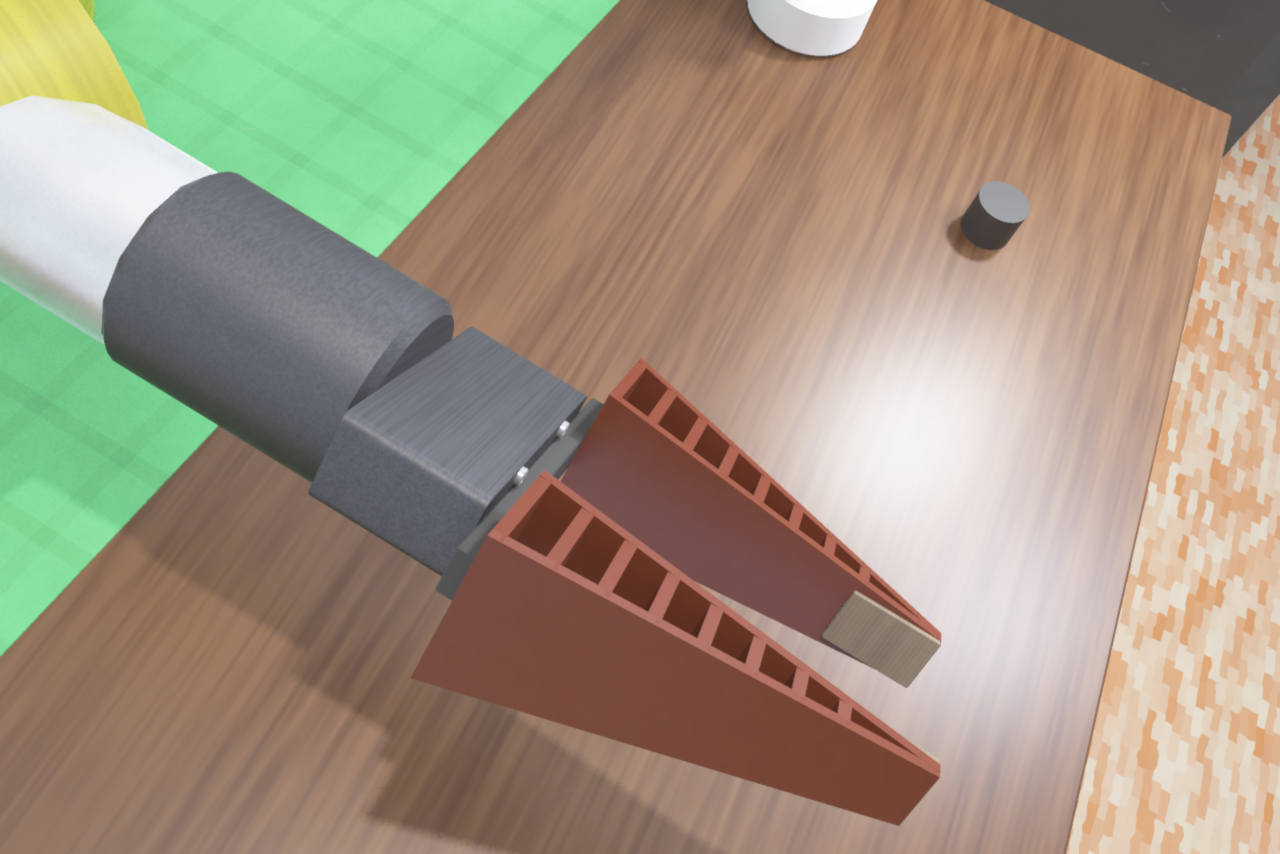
Question: the depth at the surface at x=156, y=254 (millimeters)? Use a full sentence.
Answer: The photo places the surface at x=156, y=254 at a depth of 278 millimeters.

Question: How far is the cap seen at x=994, y=215 from me, looking through this camera (millimeters)? Use a full sentence.
Answer: From the look of it, the cap seen at x=994, y=215 is 603 millimeters from the camera.

Question: camera to the surface at x=977, y=200 distance pls
Use millimeters. Use a full sentence.
Answer: From the lens, the surface at x=977, y=200 is about 609 millimeters away.

Question: Of the two, the surface at x=855, y=852 and the surface at x=869, y=662, which is closest to the camera? Use a full sentence.
Answer: Between the surface at x=855, y=852 and the surface at x=869, y=662, the one closer to the camera is the surface at x=869, y=662.

Question: Is distance camera to the surface at x=807, y=36 smaller than 840 millimeters?
Answer: yes

Question: Estimate depth: the surface at x=283, y=401. Use millimeters. Use a full sentence.
Answer: The range from the camera to the surface at x=283, y=401 is 279 millimeters.

